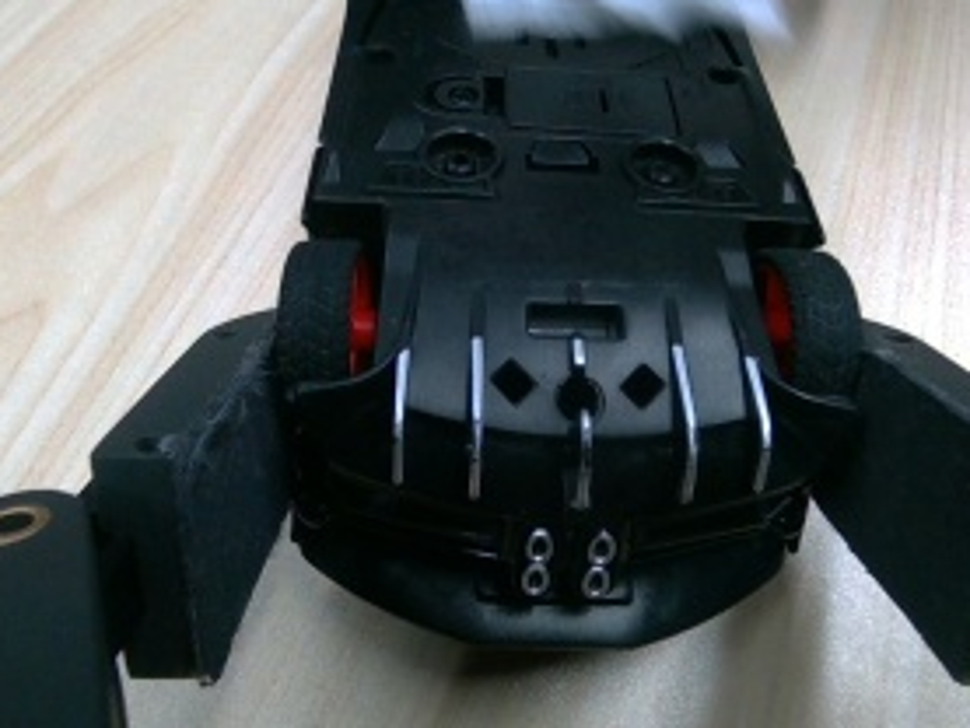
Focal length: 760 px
Question: in this photo, which way does the black plastic toy car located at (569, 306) have to slide to end up at the wheel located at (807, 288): right or left?
A: right
B: left
Answer: A: right

Question: Does the black plastic toy car measure wider than 5 centimetres?
A: No
B: Yes
Answer: B: Yes

